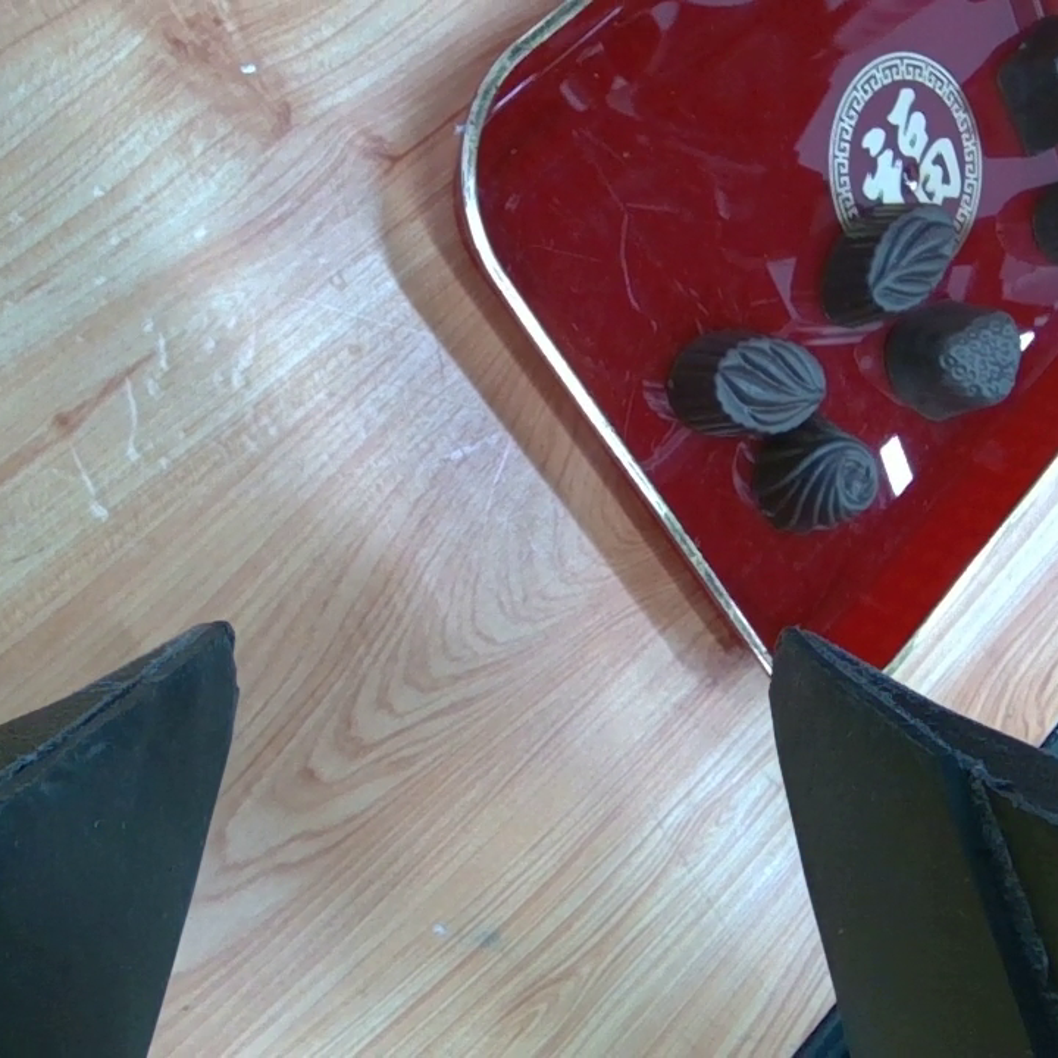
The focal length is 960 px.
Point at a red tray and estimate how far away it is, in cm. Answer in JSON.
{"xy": [673, 112], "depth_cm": 20.7}
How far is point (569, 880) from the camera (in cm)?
22.5
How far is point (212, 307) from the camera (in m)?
0.17
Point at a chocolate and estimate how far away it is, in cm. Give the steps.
Location: (954, 343)
Endpoints: (886, 361), (1019, 361)
Span in pixels = 1019 - 886 = 133 px
Real span ~ 3.4 cm
Depth = focal length * real span / span in pixels = 960 * 3.4 / 133 = 24.5 cm
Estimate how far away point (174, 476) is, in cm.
17.2
